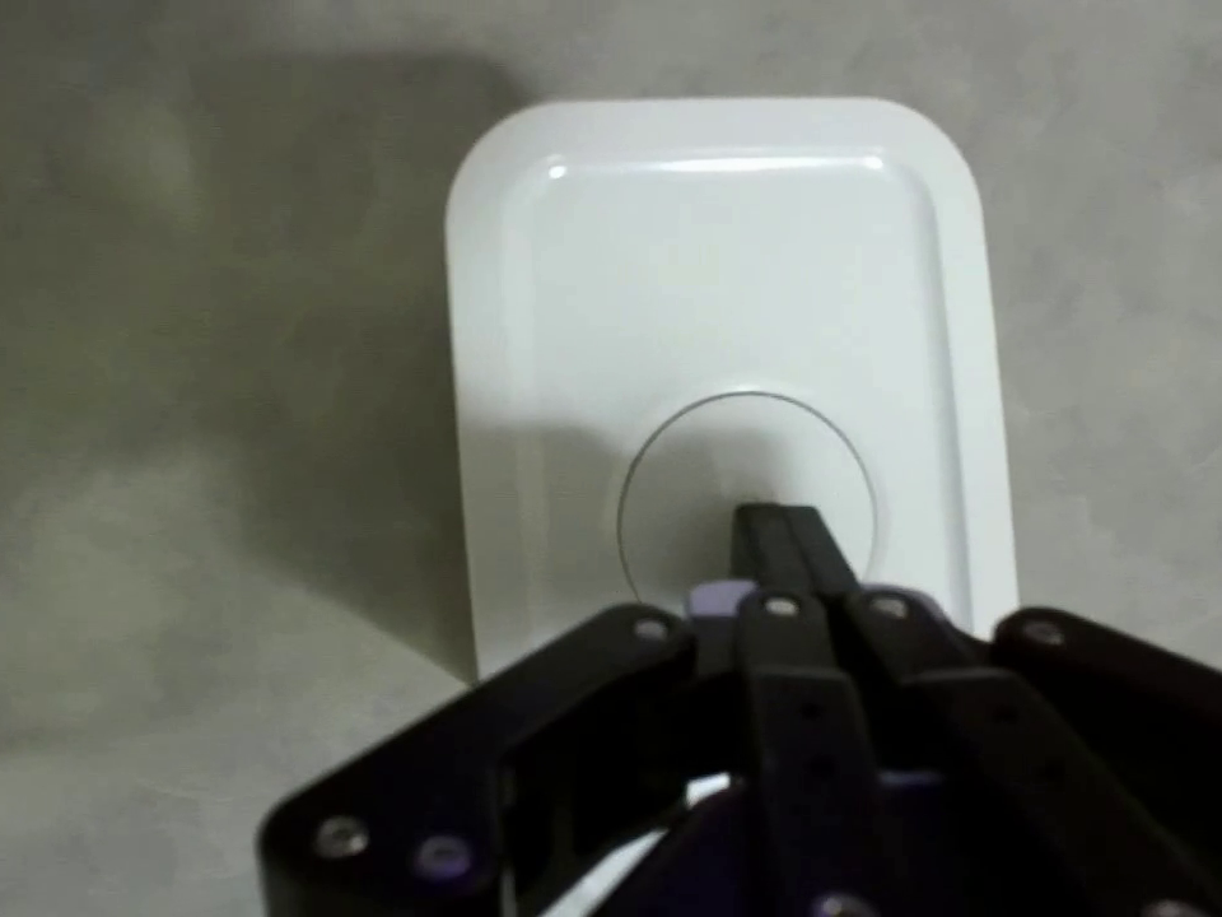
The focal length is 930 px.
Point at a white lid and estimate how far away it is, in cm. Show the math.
Location: (732, 279)
Edges: (456, 395), (997, 351)
Span in the image = sqrt((997 - 456)**2 + (395 - 351)**2) = 543 px
Physical span ~ 10.4 cm
Distance = focal length * physical span / span in the image = 930 * 10.4 / 543 = 17.8 cm
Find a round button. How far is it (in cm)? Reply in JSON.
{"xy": [694, 478], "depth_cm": 17.1}
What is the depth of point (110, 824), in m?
0.302
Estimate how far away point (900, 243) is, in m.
0.180
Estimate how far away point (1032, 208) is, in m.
0.369
